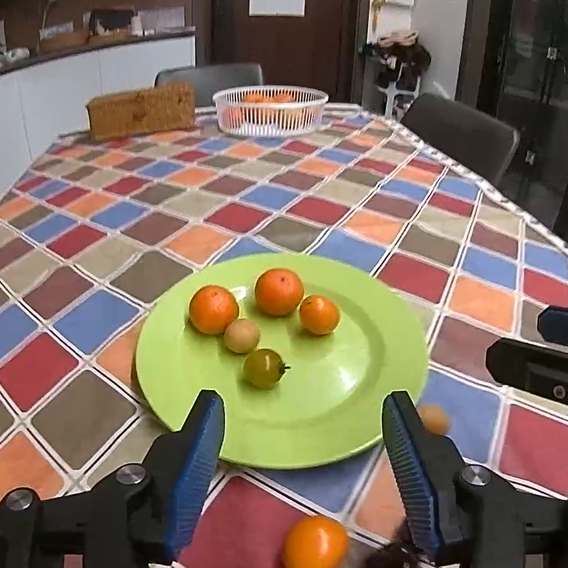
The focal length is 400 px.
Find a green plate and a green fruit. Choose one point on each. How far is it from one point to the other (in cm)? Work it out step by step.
Green plate: pixel (320, 415), depth ~ 24.9 cm
Green fruit: pixel (262, 369), depth ~ 25.5 cm
Gap across the image ~ 4.8 cm
Depth gap = 25.5 - 24.9 = 0.6 cm
Distance = sqrt(gap across the image**2 + depth gap**2) = sqrt(4.8**2 + 0.6**2) = 4.8 cm
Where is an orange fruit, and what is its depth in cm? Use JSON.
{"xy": [316, 543], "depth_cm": 16.5}
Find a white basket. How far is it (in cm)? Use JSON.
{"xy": [291, 118], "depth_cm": 75.5}
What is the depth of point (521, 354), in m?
0.130
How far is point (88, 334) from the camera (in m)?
0.303
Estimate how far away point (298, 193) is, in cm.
53.3
